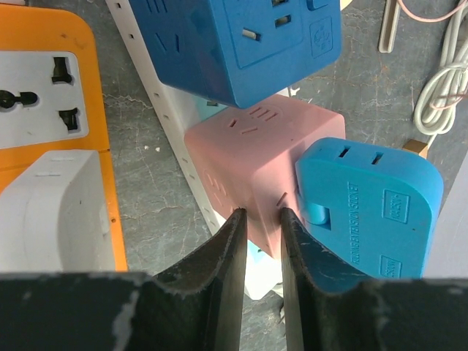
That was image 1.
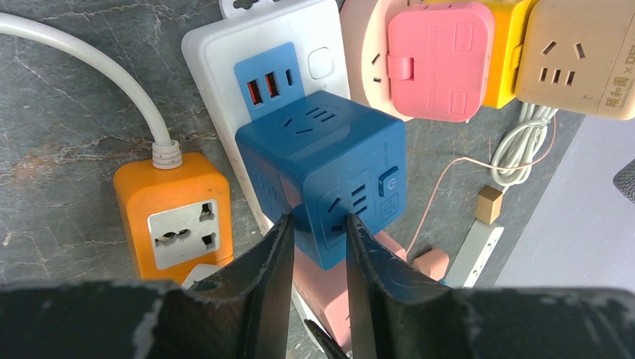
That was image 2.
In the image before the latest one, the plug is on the right.
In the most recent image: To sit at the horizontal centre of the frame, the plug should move right.
